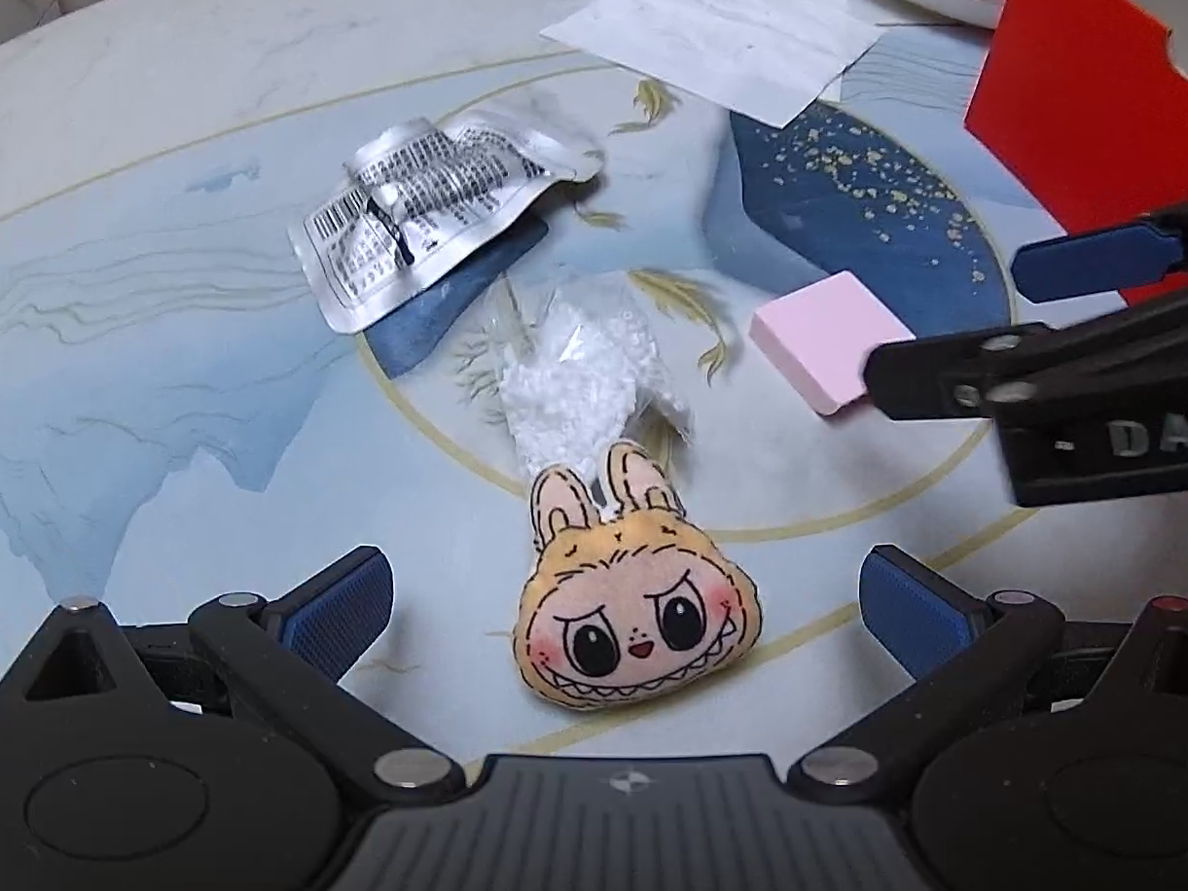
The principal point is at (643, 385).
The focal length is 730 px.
**Report x, y, z in centimetres for the yellow plush monster-face charm, relative to the camera, with axes x right, y down, z forward.**
[0.1, 4.6, 14.2]

